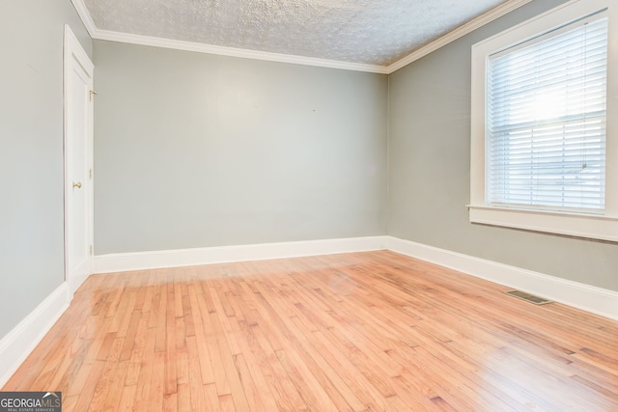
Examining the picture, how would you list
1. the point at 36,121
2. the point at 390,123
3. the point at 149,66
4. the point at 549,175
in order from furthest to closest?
the point at 390,123, the point at 149,66, the point at 549,175, the point at 36,121

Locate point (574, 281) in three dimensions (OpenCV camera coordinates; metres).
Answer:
(2.14, 0.61, 2.70)

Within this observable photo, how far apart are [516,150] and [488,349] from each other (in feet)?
6.68

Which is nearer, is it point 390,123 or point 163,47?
point 163,47

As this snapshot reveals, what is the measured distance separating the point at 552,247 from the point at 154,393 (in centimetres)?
313

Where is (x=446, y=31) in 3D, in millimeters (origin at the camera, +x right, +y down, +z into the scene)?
(1518, -1928, 3689)

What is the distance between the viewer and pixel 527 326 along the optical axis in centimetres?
231

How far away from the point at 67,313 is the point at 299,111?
338cm

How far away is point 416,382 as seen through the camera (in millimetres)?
1656

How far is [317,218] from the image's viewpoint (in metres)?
4.71

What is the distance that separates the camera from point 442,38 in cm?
385

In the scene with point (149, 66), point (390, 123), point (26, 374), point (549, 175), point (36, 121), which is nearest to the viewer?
point (26, 374)

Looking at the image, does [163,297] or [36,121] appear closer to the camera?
[36,121]

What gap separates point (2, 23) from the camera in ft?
5.65

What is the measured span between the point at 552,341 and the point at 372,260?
2.39 m

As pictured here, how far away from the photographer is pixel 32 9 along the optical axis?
2.08 metres

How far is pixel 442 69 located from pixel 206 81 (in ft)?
9.34

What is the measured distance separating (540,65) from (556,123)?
56 centimetres

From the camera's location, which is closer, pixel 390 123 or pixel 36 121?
pixel 36 121

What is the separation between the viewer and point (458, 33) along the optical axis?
12.0ft

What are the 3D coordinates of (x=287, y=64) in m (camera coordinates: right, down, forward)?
(-0.29, -1.89, 4.46)

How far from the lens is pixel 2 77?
5.65 ft

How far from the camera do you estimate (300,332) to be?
2229 millimetres
